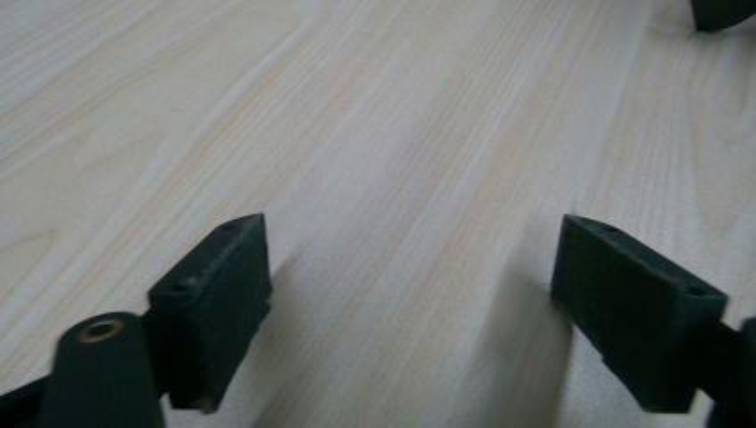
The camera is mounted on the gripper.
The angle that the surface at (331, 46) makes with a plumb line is 90 deg.
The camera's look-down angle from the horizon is 62 deg.
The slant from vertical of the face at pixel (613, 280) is 8 deg.
